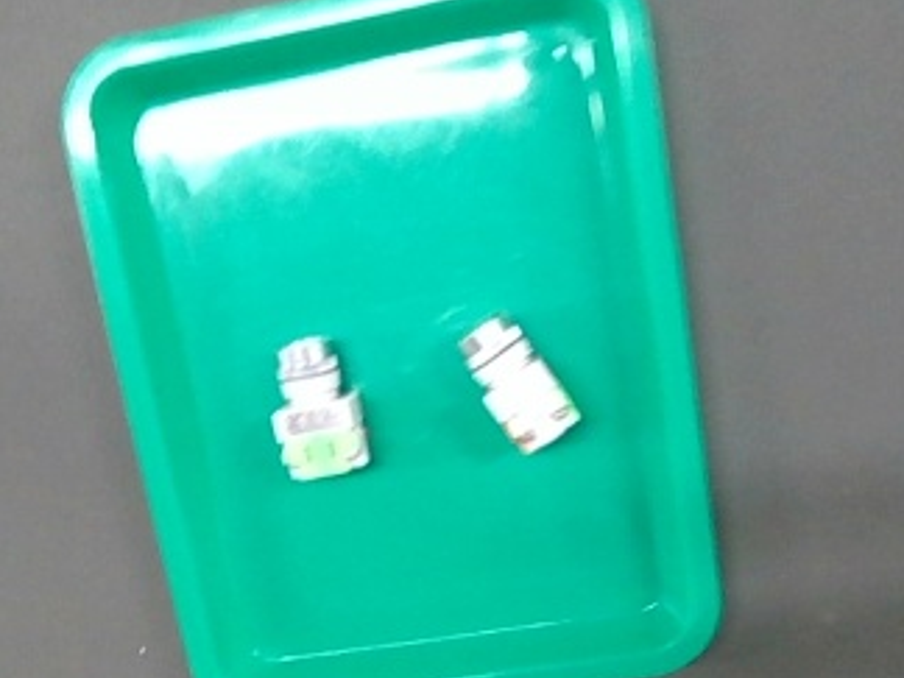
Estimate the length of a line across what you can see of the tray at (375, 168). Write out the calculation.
Physical span ≈ 26.3 cm
Opposite edges: (122, 381), (682, 301)
Apparent span = √((682 - 122)² + (381 - 301)²) = 566 px
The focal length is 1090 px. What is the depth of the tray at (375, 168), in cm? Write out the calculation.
Distance from the camera = focal length · physical span / apparent span = 1090 · 26.3 / 566 = 50.6 cm
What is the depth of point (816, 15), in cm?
47.6
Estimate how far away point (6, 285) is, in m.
0.53
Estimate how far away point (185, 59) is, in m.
0.48
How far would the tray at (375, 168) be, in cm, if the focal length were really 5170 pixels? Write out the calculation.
Distance from the camera = focal length · physical span / apparent span = 5170 · 26.3 / 566 = 240.2 cm
